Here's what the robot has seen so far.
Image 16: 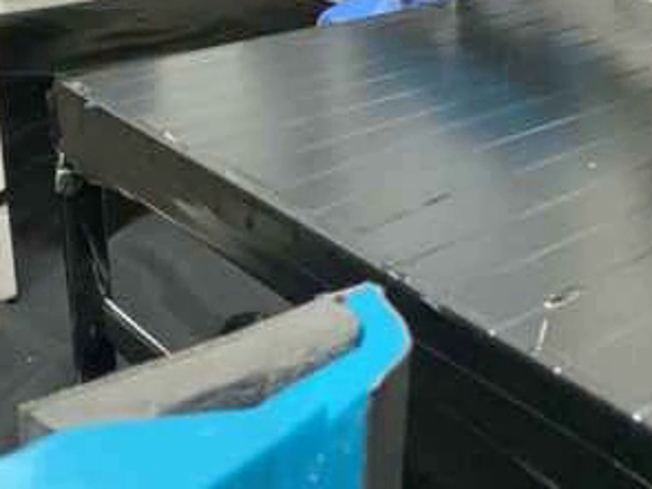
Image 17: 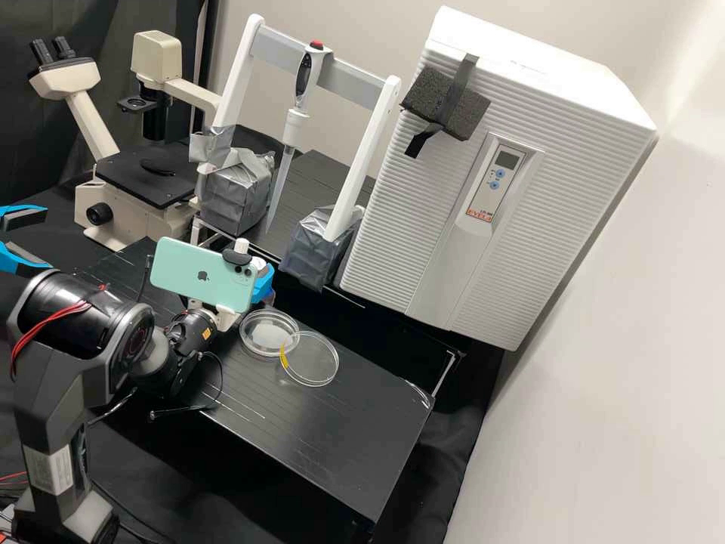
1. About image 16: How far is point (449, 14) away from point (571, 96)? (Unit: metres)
approx. 0.100 m
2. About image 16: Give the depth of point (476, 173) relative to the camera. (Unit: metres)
approx. 0.259 m
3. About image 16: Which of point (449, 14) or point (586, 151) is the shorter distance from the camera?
point (586, 151)
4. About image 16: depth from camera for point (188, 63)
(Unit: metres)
approx. 0.329 m
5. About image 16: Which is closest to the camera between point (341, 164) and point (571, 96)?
point (341, 164)
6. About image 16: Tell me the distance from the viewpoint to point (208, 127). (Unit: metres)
approx. 0.280 m
